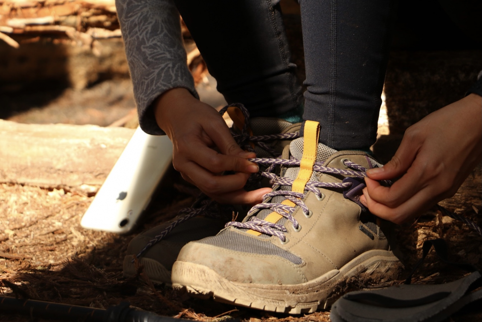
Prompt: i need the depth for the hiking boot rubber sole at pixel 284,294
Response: 59.1 centimeters

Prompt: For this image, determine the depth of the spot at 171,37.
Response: 71.0 centimeters

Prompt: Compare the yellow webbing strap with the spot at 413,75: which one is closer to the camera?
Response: the yellow webbing strap

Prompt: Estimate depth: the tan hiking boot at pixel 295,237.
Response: 61.6 centimeters

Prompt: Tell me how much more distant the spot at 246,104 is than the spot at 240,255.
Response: 12.2 centimeters

